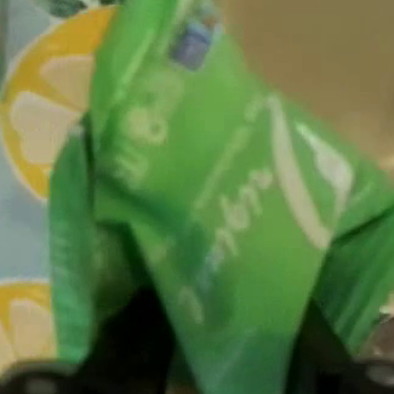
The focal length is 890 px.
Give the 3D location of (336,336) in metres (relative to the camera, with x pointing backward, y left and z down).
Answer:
(-0.148, -0.022, 0.023)

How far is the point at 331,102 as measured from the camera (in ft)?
0.960

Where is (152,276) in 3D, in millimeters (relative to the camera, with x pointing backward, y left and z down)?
(-148, 8, 13)

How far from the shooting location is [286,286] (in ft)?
0.481

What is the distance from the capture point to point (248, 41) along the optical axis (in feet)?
0.931

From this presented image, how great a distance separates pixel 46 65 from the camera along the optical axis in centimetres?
28.1

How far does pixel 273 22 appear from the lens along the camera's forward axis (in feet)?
0.931

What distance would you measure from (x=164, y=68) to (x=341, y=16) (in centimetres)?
14.9

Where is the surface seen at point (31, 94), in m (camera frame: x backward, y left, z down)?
(-0.282, 0.053, -0.033)

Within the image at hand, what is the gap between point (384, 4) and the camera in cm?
28.8

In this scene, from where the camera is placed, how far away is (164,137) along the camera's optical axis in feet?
0.489

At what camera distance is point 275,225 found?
0.147 m

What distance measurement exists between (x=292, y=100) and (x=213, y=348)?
0.157 m

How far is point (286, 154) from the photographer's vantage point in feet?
0.485
